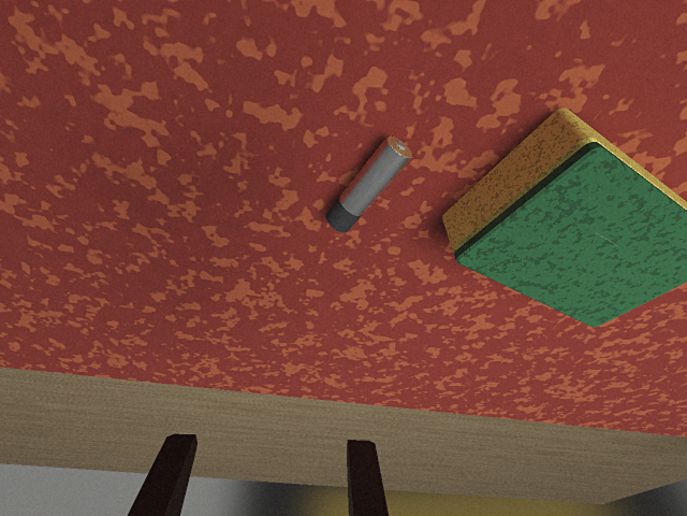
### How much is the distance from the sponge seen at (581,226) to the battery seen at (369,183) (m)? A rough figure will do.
0.09

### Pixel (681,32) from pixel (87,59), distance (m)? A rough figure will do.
0.22

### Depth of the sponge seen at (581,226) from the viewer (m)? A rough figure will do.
0.17

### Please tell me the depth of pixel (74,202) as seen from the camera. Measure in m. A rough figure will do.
0.19

